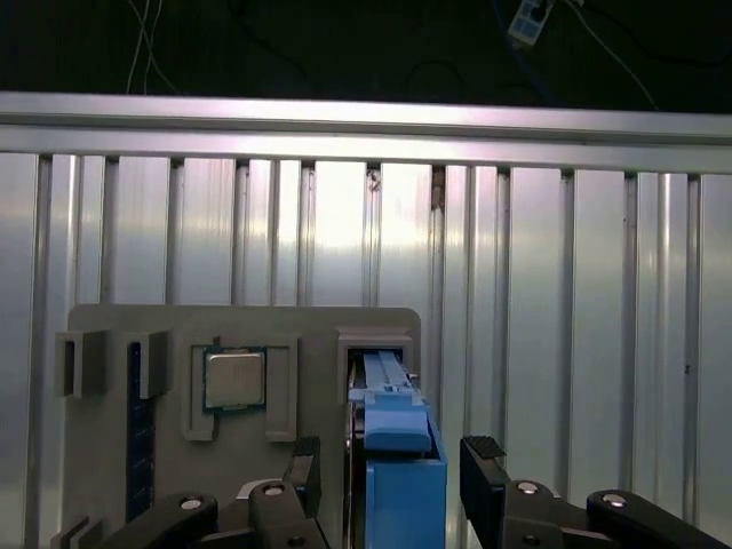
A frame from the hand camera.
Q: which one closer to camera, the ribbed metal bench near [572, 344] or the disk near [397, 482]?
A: The disk.
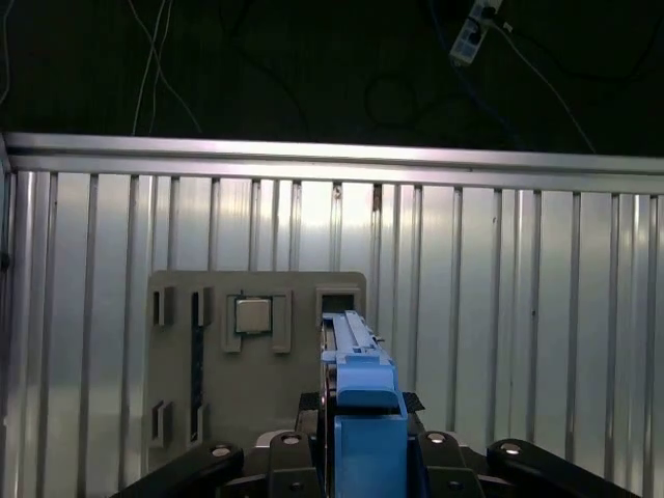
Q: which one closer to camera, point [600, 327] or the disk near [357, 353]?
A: The disk near [357, 353].
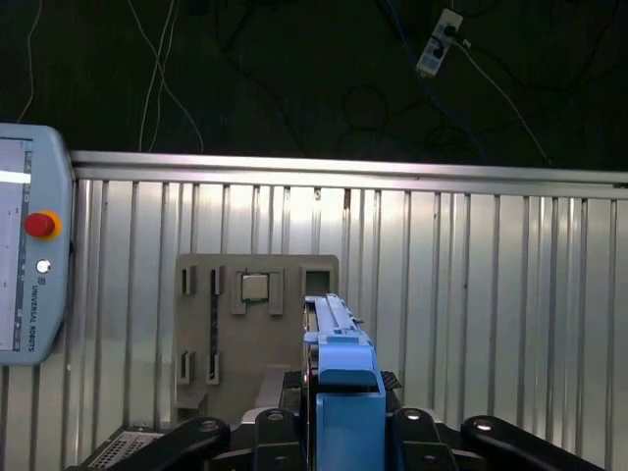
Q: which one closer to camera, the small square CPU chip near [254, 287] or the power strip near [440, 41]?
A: The small square CPU chip.
